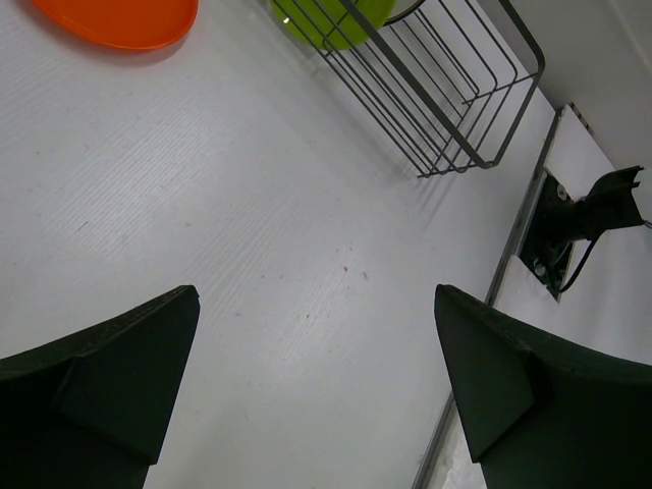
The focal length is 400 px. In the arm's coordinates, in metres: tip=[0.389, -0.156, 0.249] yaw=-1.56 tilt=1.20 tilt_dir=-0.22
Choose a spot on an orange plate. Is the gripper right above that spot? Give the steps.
Orange plate: at (125, 24)
Going straight down, the gripper lands at: (189, 326)
Error right in the picture: about -0.079 m
Error up in the picture: about 0.262 m
Picture right, in the arm's axes = (cos(yaw), sin(yaw)) = (cos(-1.56), sin(-1.56)) = (0.011, -1.000)
Picture up, in the arm's axes = (-sin(yaw), cos(yaw)) = (1.000, 0.011)
Move = error right * picture right + error up * picture up = -0.079 * (0.011, -1.000) + 0.262 * (1.000, 0.011) = (0.261, 0.082) m
Target = tip + move = (0.389, -0.156) + (0.261, 0.082) = (0.650, -0.074) m
Length of the move = sqrt(0.261^2 + 0.082^2) = 0.274 m
Lined up (within 0.02 m)? 0.274 >= 0.02, so no
